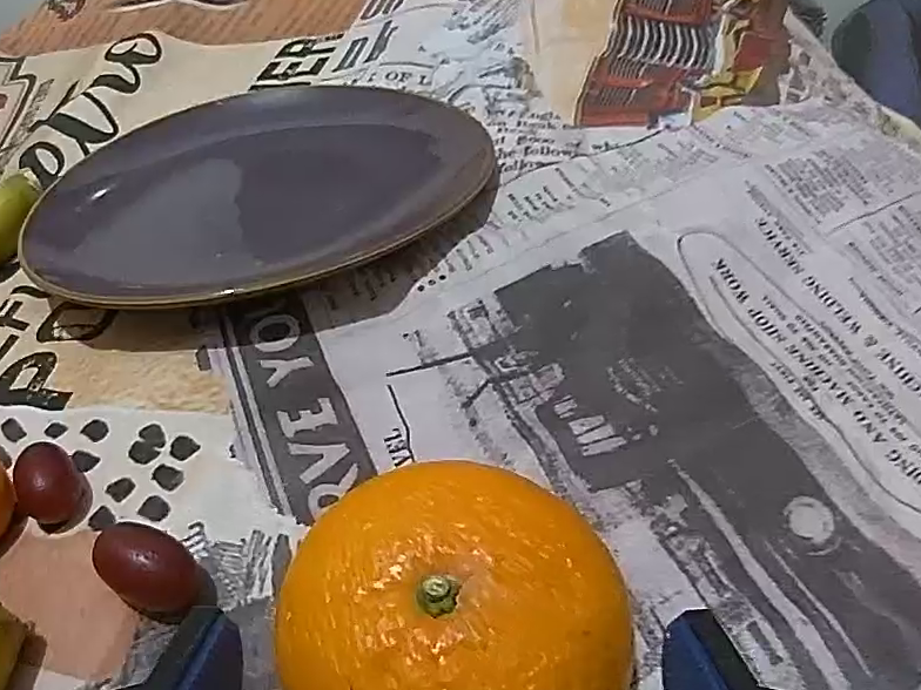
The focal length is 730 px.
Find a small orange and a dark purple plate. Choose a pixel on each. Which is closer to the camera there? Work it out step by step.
Small orange: at (452, 621), depth ≈ 11.2 cm
Dark purple plate: at (269, 187), depth ≈ 28.7 cm
Compare the depths: 11.2 < 28.7
Closer to the camera: small orange
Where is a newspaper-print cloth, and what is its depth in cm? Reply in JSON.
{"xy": [726, 309], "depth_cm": 21.4}
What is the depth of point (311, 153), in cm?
30.0
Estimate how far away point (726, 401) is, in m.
0.19
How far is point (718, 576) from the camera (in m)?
0.16
